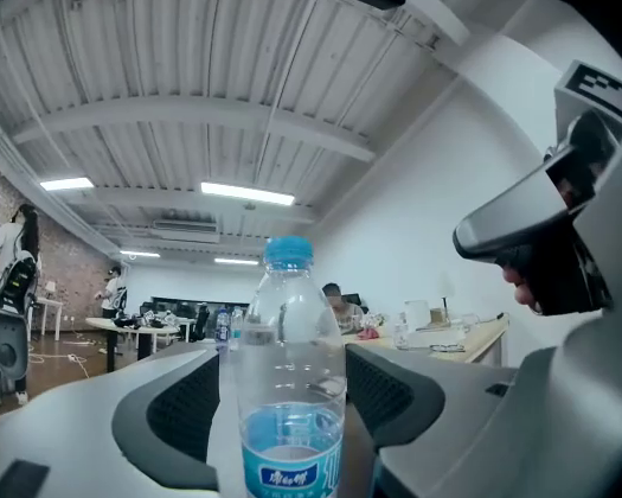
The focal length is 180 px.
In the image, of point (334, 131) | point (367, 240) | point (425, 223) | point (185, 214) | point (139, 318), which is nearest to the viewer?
point (139, 318)

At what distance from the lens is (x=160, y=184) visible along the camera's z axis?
236.6 centimetres

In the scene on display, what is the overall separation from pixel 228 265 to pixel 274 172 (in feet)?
10.209

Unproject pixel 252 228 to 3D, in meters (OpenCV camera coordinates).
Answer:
(-1.414, -0.523, 4.215)

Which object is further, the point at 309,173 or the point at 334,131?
the point at 309,173

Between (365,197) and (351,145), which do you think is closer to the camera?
(351,145)

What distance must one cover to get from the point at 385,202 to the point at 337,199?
962mm

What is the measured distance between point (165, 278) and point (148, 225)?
1527mm

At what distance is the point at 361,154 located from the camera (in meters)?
2.090

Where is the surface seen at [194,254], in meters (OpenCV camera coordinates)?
(-3.166, 0.117, 4.273)

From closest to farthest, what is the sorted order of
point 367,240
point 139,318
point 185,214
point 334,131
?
point 139,318 → point 334,131 → point 367,240 → point 185,214

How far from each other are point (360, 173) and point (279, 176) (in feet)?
4.107

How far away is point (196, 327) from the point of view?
135.03 inches

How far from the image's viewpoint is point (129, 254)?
131.55 inches

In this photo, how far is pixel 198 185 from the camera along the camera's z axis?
259.7 centimetres

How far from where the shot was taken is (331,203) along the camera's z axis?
312.7 centimetres

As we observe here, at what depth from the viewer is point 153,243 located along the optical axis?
359.9cm

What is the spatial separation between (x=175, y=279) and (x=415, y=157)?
5.559m

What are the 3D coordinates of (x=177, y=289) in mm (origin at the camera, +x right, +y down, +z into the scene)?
(-3547, 1074, 3890)

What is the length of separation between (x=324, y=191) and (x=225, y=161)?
1753 mm

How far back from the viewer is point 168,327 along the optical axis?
1.371 metres

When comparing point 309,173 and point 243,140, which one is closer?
point 243,140

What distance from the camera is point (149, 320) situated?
1237 mm
